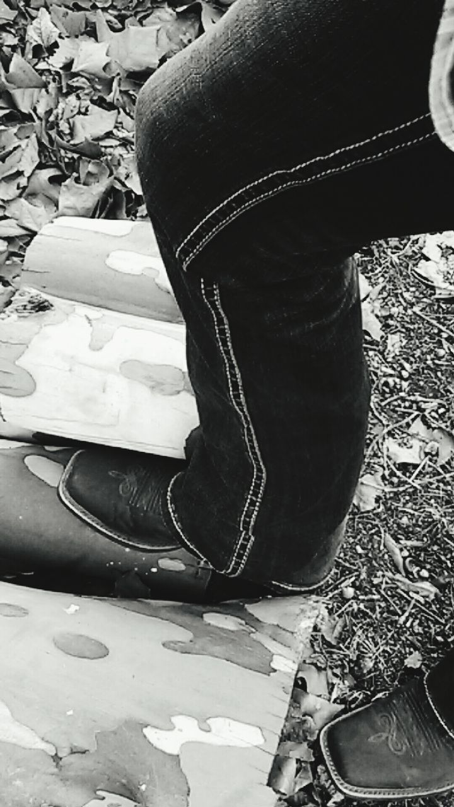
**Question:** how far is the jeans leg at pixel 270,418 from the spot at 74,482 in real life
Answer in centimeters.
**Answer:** 42 cm

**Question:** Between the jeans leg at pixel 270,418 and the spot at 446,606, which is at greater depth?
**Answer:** the spot at 446,606

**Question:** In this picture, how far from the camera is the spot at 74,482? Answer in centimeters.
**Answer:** 149 cm

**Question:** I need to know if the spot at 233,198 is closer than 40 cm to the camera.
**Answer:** no

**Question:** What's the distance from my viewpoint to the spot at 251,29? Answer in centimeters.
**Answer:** 96 cm

